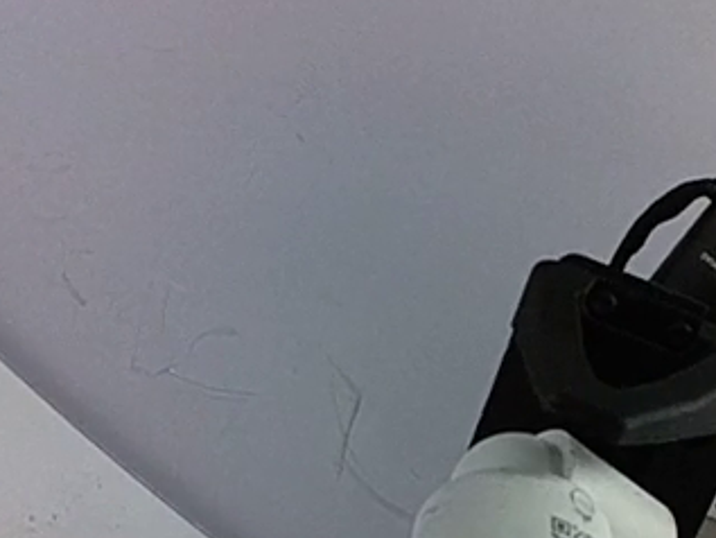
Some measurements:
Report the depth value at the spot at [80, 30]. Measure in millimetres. roughly 782mm
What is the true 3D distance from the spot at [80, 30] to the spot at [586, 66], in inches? roughly 20.7in
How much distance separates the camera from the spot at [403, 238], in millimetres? roughly 722mm
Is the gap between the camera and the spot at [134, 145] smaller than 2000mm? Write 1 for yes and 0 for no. 1
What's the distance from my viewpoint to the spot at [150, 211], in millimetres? roughly 775mm
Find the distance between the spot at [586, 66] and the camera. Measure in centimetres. roughly 66.5cm
